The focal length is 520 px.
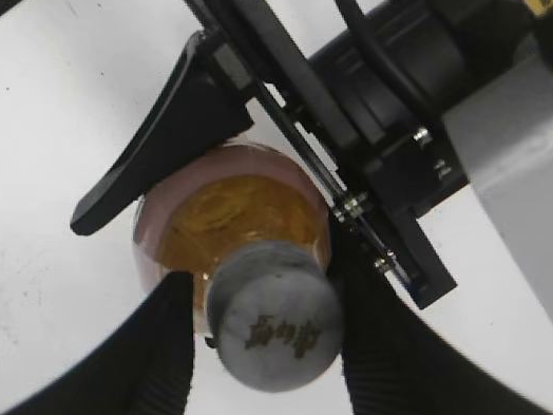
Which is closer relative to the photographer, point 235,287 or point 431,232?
point 235,287

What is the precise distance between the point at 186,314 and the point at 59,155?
222 millimetres

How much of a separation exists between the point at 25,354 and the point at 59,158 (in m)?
0.126

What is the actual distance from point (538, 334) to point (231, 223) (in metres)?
0.389

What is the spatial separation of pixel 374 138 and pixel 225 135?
4.3cm

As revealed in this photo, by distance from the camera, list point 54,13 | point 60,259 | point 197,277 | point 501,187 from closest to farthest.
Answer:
point 501,187 < point 197,277 < point 54,13 < point 60,259

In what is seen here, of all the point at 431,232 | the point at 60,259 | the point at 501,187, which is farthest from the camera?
the point at 431,232

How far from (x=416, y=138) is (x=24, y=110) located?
0.751 feet

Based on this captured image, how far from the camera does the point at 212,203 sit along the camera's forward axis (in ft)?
0.470

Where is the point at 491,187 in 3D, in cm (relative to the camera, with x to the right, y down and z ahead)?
(4.0, -0.4, 9.7)

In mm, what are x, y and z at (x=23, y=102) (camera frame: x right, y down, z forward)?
(-138, -57, 283)

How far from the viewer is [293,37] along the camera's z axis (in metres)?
0.314

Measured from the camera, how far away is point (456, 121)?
4.07 inches

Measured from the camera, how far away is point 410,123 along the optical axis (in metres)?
0.143

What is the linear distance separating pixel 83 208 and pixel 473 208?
0.980ft

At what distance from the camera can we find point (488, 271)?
1.326 ft

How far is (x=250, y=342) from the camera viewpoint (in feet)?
0.368

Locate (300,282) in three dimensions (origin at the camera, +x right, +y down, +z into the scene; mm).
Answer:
(5, 16, 112)

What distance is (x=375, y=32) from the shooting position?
0.147m

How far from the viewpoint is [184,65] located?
0.152 metres

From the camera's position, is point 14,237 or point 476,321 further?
point 476,321

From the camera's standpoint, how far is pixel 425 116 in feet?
0.469

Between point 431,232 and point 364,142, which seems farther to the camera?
point 431,232
